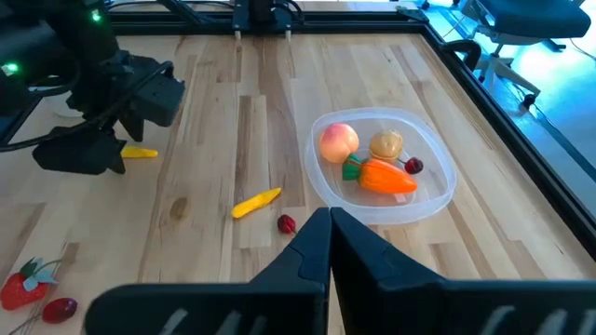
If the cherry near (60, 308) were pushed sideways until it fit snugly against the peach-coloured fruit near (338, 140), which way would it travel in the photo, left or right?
right
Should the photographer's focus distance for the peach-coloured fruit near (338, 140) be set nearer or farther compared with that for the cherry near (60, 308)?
farther
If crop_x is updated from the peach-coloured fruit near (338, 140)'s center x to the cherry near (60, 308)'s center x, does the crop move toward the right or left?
left
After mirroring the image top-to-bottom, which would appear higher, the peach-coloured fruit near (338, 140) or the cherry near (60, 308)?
the cherry
